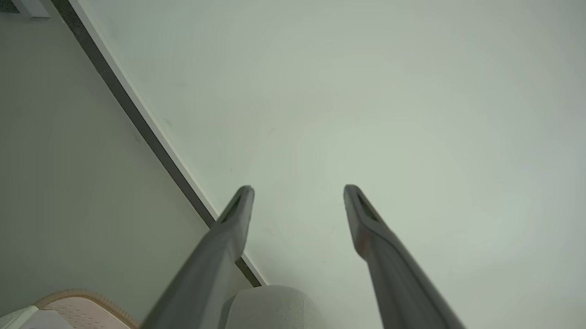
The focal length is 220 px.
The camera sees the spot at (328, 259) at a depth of 90.7 cm.
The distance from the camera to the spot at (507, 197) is 72.0 cm.
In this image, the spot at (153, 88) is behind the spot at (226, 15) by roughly 8.7 cm.
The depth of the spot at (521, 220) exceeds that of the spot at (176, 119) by 12.9 cm.
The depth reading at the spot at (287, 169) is 70.7 cm.
